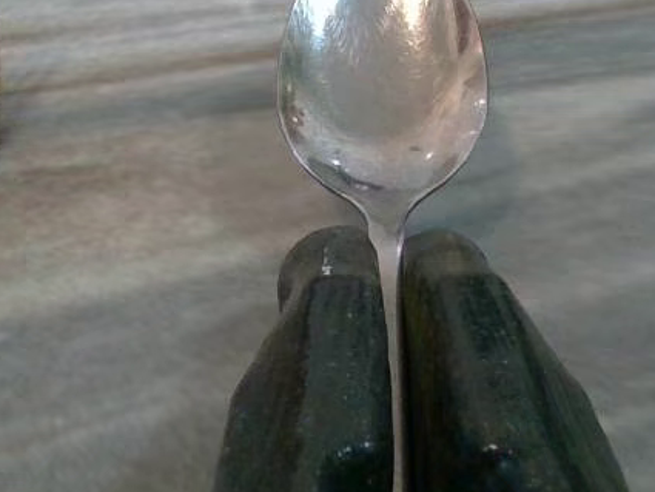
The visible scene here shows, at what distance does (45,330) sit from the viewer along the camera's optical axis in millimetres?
111

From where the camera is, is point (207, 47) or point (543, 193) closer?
point (543, 193)

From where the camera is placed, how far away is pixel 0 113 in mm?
157

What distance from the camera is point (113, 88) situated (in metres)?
0.165

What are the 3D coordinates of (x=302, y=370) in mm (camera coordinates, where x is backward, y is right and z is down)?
(-67, -3, 13)

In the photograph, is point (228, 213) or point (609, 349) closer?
point (609, 349)

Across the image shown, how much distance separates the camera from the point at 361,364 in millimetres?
68

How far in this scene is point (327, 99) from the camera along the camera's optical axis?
0.404 ft

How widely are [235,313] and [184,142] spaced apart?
0.054m

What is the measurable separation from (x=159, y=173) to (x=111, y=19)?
8.2 cm

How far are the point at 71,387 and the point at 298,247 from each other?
0.043 meters

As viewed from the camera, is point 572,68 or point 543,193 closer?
point 543,193

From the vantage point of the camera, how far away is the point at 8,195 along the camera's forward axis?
0.136m

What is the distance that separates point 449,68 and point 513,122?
0.034 metres

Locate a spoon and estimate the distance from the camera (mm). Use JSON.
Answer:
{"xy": [384, 54], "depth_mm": 122}

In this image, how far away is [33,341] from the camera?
109mm

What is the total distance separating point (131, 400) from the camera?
101mm

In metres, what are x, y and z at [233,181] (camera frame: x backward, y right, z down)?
(-0.137, -0.021, -0.014)
